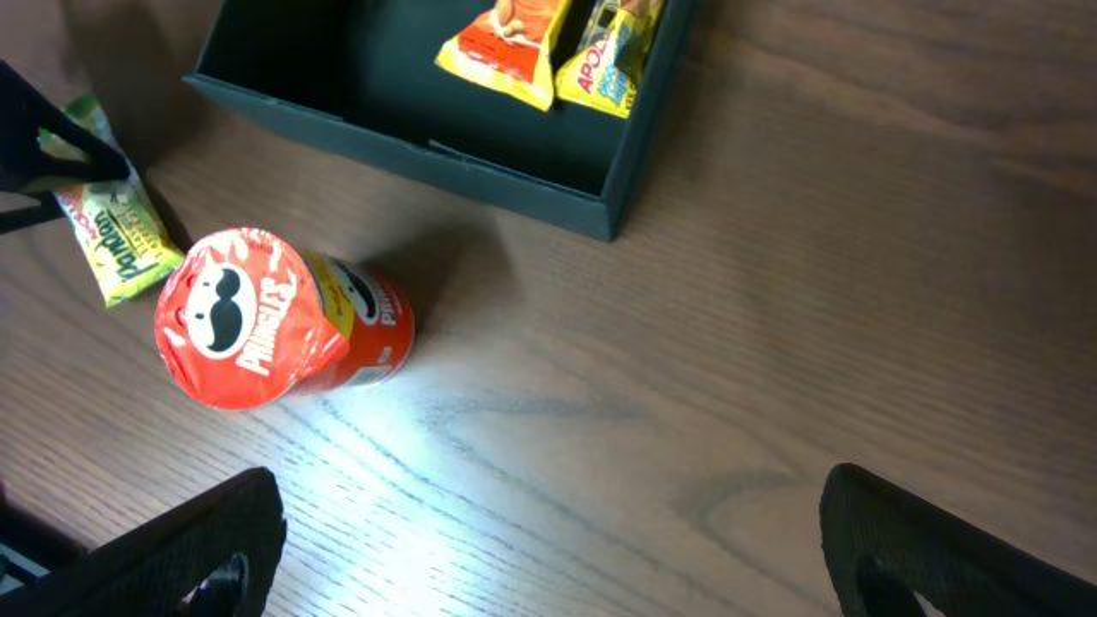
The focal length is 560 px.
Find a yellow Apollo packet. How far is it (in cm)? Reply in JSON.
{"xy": [600, 76], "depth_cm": 27.0}
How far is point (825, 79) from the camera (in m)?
0.285
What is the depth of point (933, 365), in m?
0.268
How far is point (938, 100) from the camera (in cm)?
27.7
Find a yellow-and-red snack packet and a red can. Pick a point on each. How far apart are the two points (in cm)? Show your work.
Yellow-and-red snack packet: at (497, 53), depth: about 28.1 cm
Red can: at (280, 323), depth: about 21.2 cm
Difference across the image: about 15.5 cm
Depth difference = 28.1 - 21.2 = 6.9 cm
Straight-line distance = sqrt(difference across the image^2 + depth difference^2) = sqrt(15.5^2 + 6.9^2) = 17.0 cm
